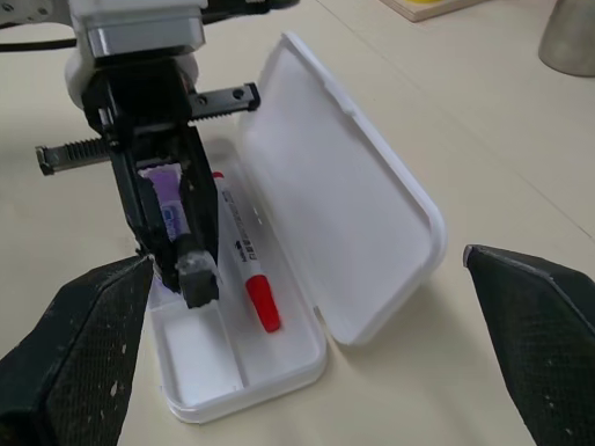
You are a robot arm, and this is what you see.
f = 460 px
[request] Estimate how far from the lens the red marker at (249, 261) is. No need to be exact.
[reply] It's roughly 0.28 m from the lens.
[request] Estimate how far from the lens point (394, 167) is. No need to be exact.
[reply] It's roughly 0.20 m from the lens.
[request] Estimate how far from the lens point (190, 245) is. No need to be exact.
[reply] It's roughly 0.21 m from the lens.
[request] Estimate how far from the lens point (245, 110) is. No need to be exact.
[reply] It's roughly 0.23 m from the lens.
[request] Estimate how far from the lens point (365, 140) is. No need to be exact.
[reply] It's roughly 0.23 m from the lens.
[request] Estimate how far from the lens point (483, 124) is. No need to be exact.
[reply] It's roughly 0.38 m from the lens.
